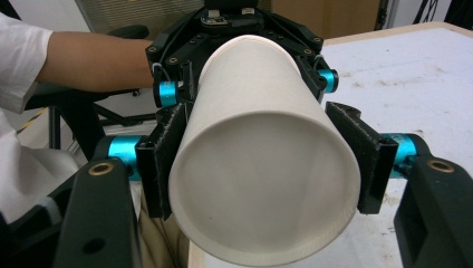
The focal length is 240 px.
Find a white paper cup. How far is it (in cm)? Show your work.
Position in the image: (264, 178)
Endpoints: (173, 210), (324, 113)
Apparent span = sqrt((324 - 173)**2 + (210 - 113)**2) = 179 px
Physical span ~ 5.4 cm
Distance from the camera = focal length * physical span / apparent span = 240 * 5.4 / 179 = 7.2 cm
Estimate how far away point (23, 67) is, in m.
0.313
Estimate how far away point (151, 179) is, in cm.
7.4
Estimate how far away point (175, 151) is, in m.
0.085
